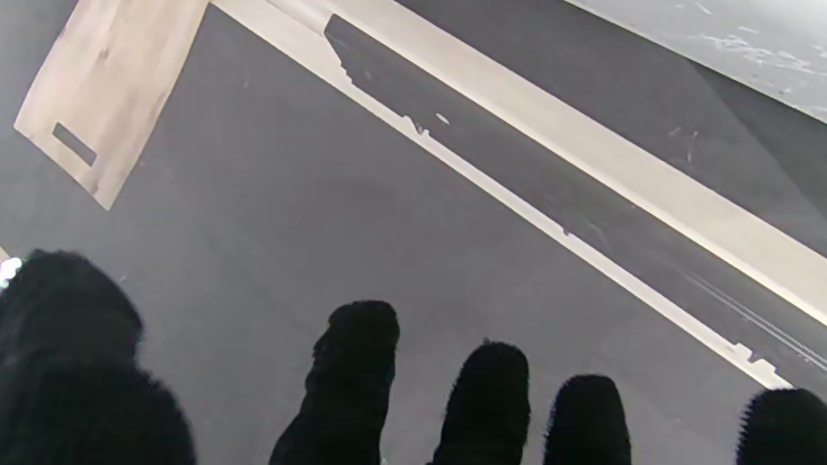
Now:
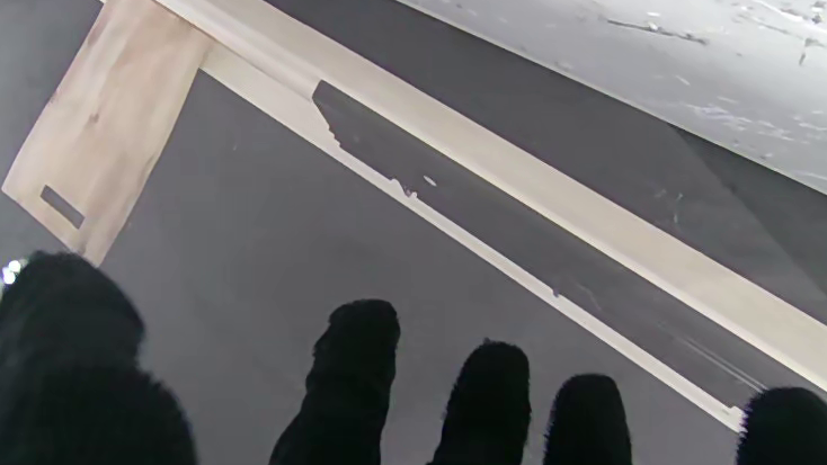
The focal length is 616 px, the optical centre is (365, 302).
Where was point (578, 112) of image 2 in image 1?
[595, 46]
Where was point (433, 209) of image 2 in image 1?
[445, 147]
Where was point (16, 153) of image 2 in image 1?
[27, 90]
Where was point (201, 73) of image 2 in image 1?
[211, 7]
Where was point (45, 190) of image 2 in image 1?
[57, 128]
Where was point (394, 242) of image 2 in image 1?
[406, 181]
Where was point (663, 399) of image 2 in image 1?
[668, 336]
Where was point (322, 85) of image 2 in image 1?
[334, 19]
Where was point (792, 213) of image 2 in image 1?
[809, 150]
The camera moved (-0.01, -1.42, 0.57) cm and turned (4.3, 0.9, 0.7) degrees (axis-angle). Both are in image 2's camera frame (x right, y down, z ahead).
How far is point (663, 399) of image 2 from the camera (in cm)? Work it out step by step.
In image 1: (668, 336)
Lens distortion: small
Corrected for the turn = (668, 336) rotated by (-4.3, -0.9, -0.7) degrees = (659, 379)
Parallax in y = 379 - 399 = -20 px
Pixels from centre = 379 - 302 = 77 px
Depth = (focal length * move down - pixels from centre * move ahead) / parallax = (616 * (-1.42) - 77 * 0.57) / (-20) = (-874.72 - 43.89) / (-20) = -918.61 / (-20) = 45.9 cm
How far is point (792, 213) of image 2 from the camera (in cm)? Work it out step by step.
In image 1: (809, 150)
Lens distortion: small
Corrected for the turn = (809, 150) rotated by (-4.3, -0.9, -0.7) degrees = (786, 194)
Parallax in y = 194 - 213 = -19 px
Pixels from centre = 194 - 302 = -108 px
Depth = (focal length * move down - pixels from centre * move ahead) / parallax = (616 * (-1.42) - (-108) * 0.57) / (-19) = (-874.72 - (-61.56)) / (-19) = -813.16 / (-19) = 42.8 cm
